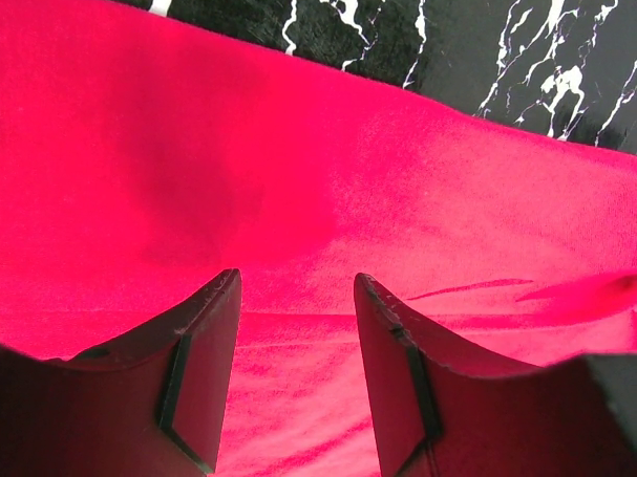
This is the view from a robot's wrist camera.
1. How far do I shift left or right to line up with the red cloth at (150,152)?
Approximately 4.8 cm to the left.
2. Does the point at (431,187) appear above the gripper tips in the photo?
Yes.
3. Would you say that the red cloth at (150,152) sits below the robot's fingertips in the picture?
No.
